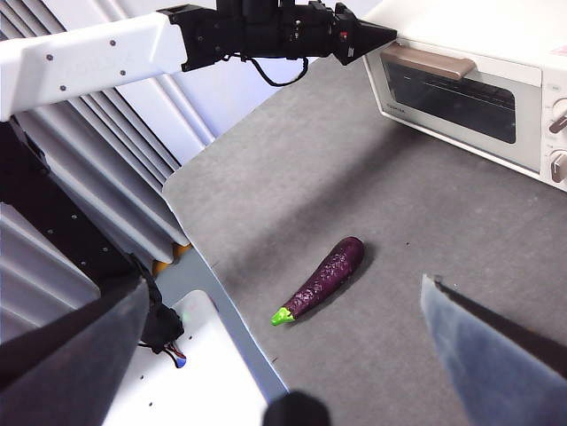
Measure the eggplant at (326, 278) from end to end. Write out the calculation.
Real span ≈ 15.1 cm
Opposite edges: (289, 321), (361, 240)
Span in the image = sqrt((361 - 289)^2 + (321 - 240)^2) = 108 px
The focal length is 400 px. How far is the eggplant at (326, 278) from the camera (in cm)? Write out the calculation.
Depth = focal length * real span / span in the image = 400 * 15.1 / 108 = 55.9 cm
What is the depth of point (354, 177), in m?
0.693
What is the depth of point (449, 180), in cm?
60.8
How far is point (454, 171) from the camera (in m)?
0.615
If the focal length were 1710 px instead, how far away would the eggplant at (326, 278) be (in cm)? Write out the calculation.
Depth = focal length * real span / span in the image = 1710 * 15.1 / 108 = 239.1 cm
